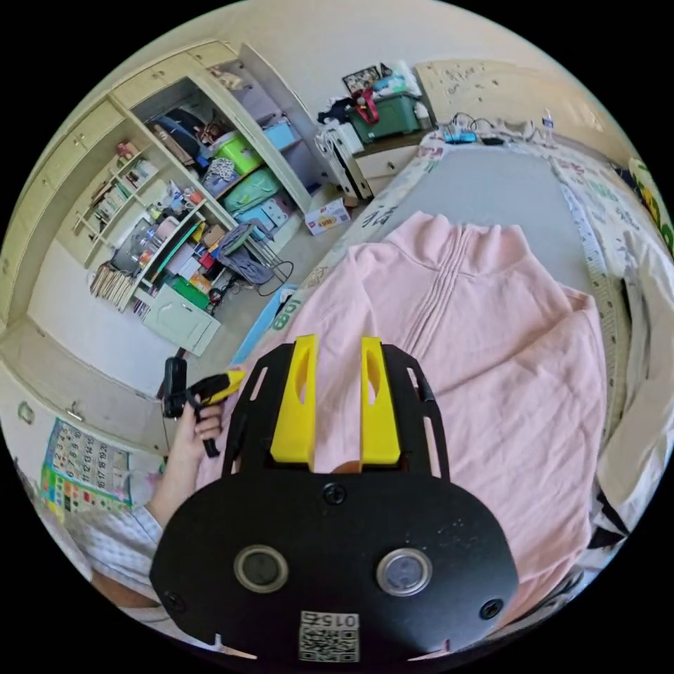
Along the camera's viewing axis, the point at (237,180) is 4.6 ft out.
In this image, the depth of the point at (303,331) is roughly 1.2 ft.
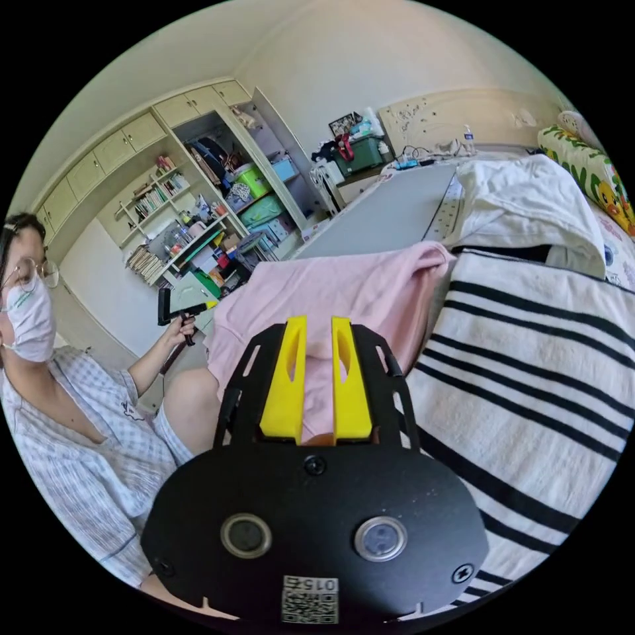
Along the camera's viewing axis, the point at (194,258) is 6.7 ft out.
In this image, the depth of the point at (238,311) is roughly 1.7 ft.
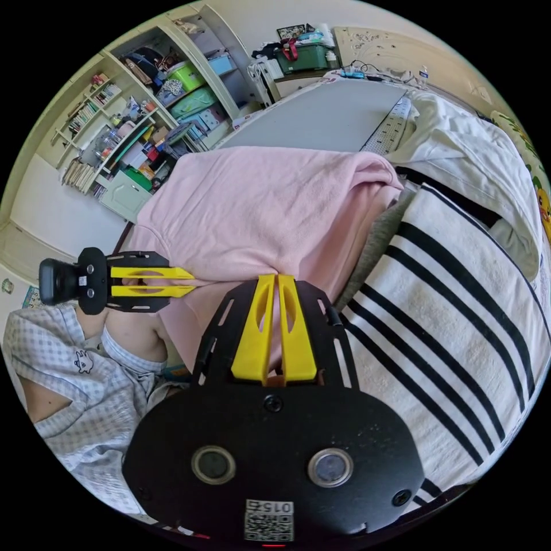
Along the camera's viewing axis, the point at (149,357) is 1.3 ft out.
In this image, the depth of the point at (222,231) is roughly 0.8 ft.
